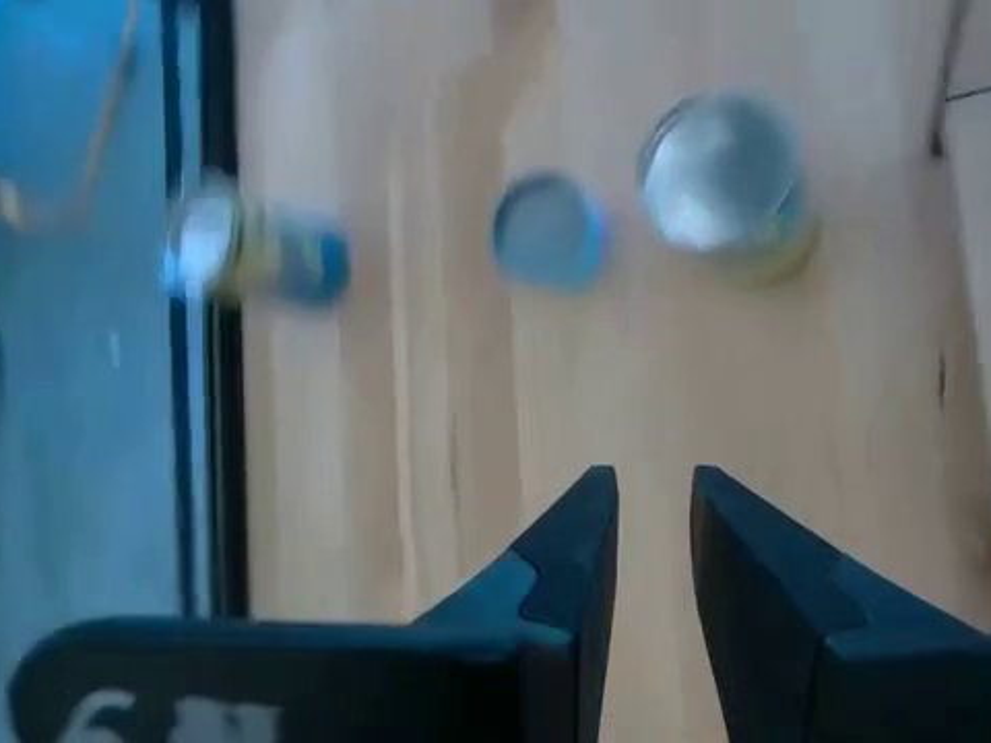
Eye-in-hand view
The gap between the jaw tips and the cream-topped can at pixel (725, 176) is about 20 cm.
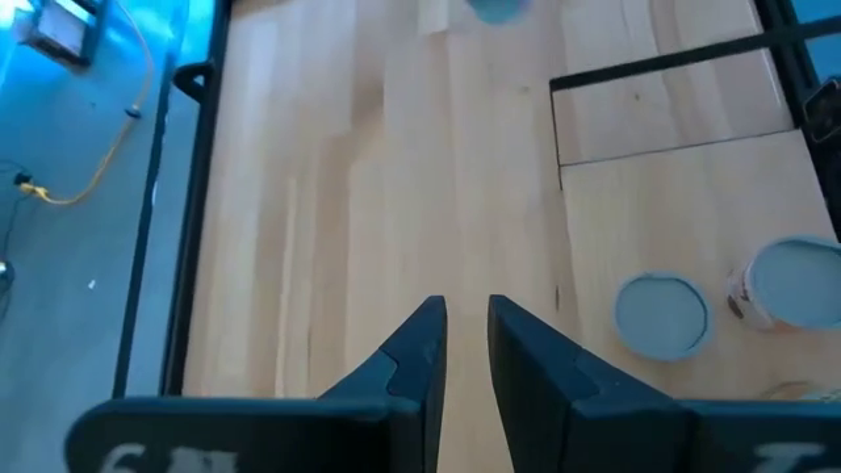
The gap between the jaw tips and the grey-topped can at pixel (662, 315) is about 26 cm.
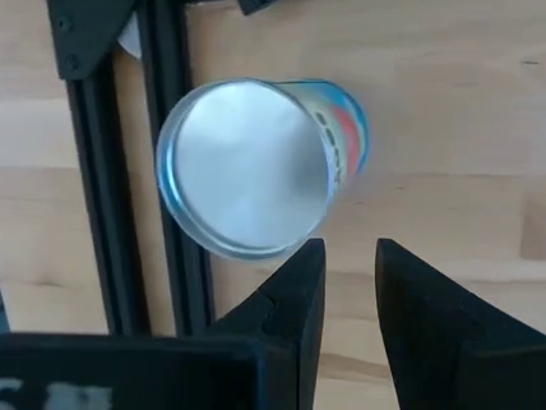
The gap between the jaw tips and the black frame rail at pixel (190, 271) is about 19 cm.
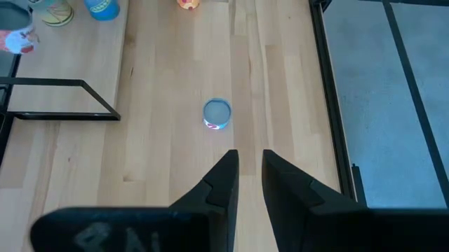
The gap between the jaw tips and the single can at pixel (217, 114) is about 41 cm.
